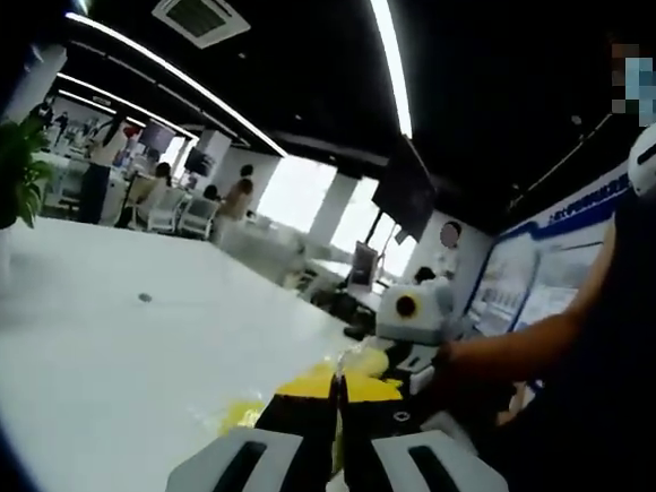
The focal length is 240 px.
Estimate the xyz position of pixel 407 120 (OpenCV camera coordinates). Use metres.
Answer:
(0.790, -1.295, 2.112)

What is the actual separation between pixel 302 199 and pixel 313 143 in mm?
1353

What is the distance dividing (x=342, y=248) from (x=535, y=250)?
3.651 m

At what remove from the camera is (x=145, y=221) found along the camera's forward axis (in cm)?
215.2

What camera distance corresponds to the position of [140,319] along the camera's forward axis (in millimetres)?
381

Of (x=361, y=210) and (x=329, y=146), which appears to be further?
(x=361, y=210)

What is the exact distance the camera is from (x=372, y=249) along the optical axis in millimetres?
1251

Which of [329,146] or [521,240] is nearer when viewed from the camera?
[521,240]

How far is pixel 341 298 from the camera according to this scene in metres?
1.105

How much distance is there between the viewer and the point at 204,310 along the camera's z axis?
57.4 cm

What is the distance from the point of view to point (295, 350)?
1.973ft

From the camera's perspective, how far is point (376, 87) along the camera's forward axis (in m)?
2.443

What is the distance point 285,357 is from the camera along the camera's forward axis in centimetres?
53.8

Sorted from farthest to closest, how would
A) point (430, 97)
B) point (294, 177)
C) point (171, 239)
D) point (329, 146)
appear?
point (294, 177)
point (329, 146)
point (430, 97)
point (171, 239)

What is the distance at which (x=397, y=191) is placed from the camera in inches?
40.94

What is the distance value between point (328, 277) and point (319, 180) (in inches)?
133.18

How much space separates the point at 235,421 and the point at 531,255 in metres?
3.248

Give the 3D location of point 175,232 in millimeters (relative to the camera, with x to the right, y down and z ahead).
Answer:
(-2000, -210, 2697)

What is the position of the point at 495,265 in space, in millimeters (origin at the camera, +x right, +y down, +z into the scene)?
(2811, 279, 3308)

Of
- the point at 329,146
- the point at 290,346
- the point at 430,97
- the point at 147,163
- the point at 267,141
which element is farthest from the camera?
the point at 267,141

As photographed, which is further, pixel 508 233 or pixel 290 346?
pixel 508 233

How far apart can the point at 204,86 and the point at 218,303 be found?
388.2 cm

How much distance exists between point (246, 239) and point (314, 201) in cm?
400.8
